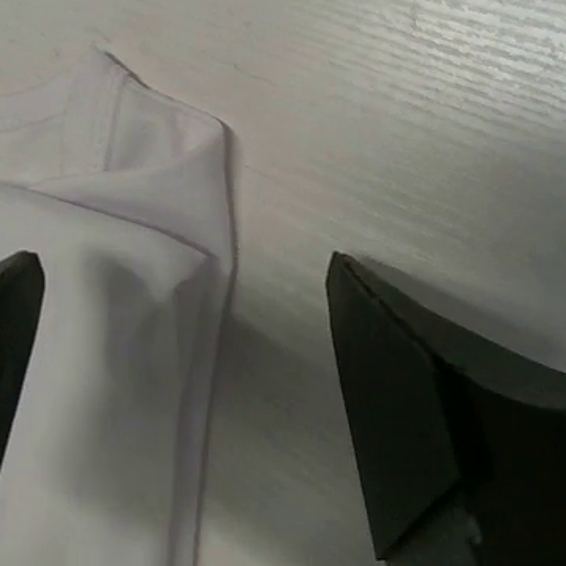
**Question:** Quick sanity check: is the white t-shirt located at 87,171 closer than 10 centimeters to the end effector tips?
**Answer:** yes

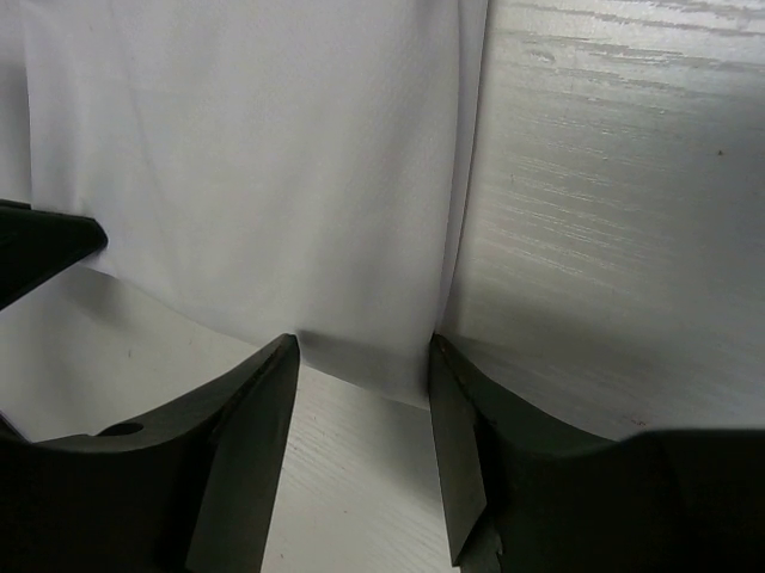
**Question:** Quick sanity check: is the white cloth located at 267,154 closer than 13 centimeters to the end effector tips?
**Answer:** yes

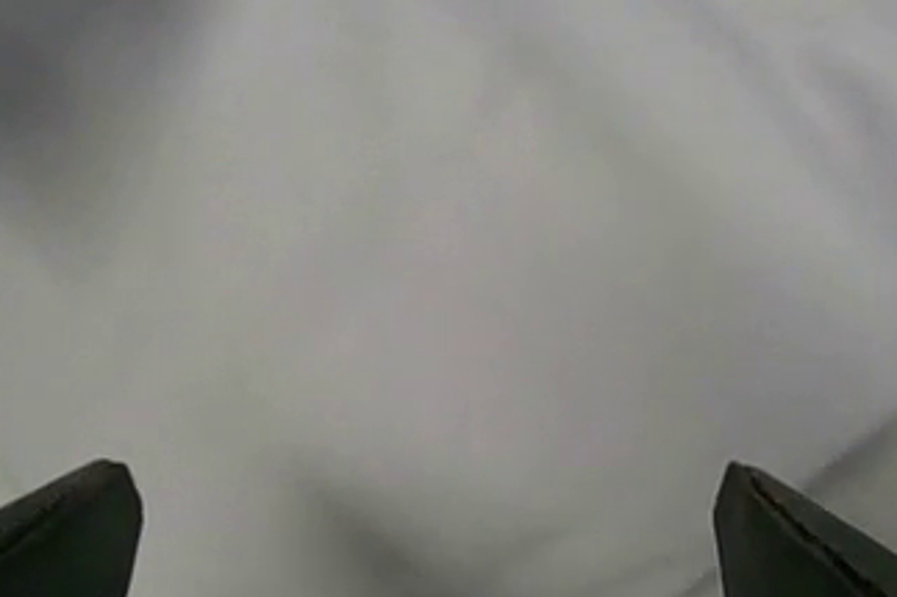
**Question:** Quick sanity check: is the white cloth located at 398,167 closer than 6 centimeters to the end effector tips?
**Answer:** no

